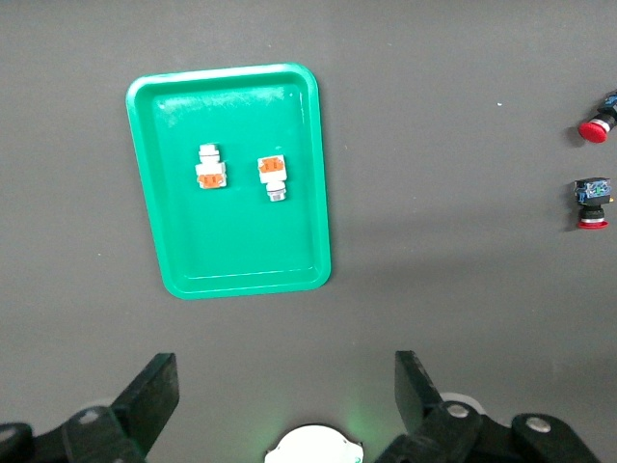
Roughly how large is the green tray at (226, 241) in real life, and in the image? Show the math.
True size ≈ 33.1 cm
Opposite edges: (219, 70), (239, 295)
Size in pixels = √((239 − 219)² + (295 − 70)²) = 226 px
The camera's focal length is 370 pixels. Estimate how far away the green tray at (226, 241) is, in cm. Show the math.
Depth = focal length × true size / size in pixels = 370 × 33.1 / 226 = 54.2 cm
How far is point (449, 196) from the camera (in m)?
0.579
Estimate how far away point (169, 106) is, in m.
0.537
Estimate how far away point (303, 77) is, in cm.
50.3
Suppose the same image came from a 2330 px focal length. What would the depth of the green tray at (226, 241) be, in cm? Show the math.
Depth = focal length × true size / size in pixels = 2330 × 33.1 / 226 = 341.3 cm
